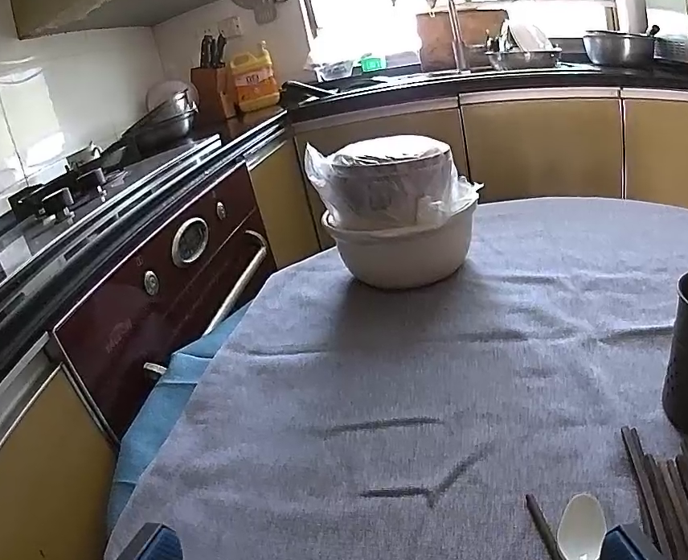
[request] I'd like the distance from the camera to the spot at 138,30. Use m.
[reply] 1.550
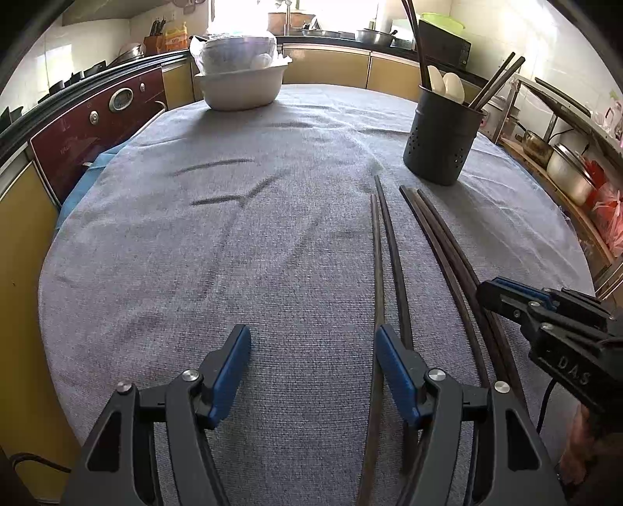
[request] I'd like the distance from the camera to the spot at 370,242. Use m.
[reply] 0.174
